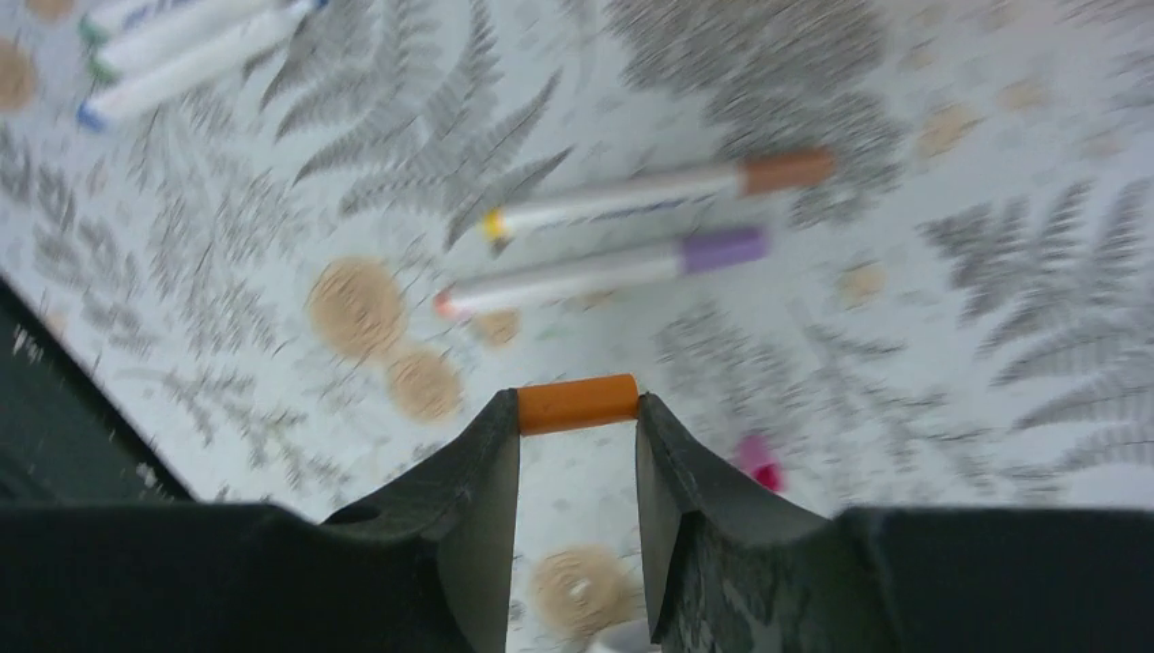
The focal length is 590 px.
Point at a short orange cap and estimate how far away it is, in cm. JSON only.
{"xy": [577, 404], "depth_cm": 14.4}
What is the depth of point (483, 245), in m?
0.226
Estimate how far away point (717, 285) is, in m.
0.218
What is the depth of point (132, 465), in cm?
25.6
